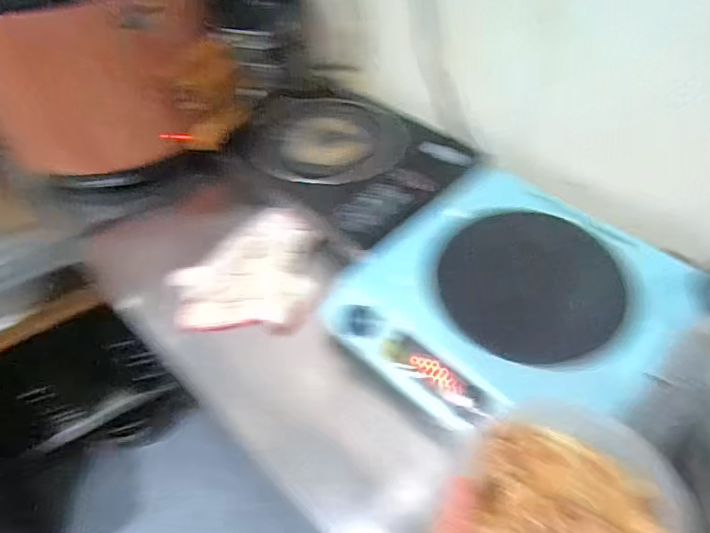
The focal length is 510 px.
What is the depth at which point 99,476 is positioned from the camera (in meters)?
1.287

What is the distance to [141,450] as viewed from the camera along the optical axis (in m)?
1.312

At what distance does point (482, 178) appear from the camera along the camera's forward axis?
2.443 feet

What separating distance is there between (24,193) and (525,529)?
3.066 ft

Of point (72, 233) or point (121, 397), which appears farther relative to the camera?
point (121, 397)

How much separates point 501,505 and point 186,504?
4.142ft

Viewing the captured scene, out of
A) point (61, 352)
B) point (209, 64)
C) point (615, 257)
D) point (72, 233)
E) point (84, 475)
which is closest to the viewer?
point (615, 257)

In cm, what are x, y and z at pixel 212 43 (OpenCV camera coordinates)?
(-23.0, -36.0, 82.6)

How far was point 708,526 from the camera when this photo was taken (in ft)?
1.394

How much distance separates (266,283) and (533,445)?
441 mm

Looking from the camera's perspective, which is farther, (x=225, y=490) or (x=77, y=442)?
(x=225, y=490)

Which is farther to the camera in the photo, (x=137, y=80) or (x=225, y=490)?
(x=225, y=490)

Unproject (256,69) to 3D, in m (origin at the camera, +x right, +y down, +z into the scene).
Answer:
(-0.170, -0.340, 0.884)

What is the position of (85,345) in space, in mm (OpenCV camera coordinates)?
(-619, 181, 1174)

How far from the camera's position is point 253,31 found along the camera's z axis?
0.861 m

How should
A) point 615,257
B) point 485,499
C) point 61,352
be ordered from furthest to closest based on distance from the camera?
point 61,352 → point 615,257 → point 485,499

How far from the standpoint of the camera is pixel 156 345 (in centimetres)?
66.7

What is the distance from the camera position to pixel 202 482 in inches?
53.80

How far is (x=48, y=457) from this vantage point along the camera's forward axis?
3.976 ft

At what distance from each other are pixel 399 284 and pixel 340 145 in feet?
1.045

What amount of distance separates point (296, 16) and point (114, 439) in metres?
1.075

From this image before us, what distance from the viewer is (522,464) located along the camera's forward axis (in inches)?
13.94

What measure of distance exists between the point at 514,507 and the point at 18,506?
1.328 m
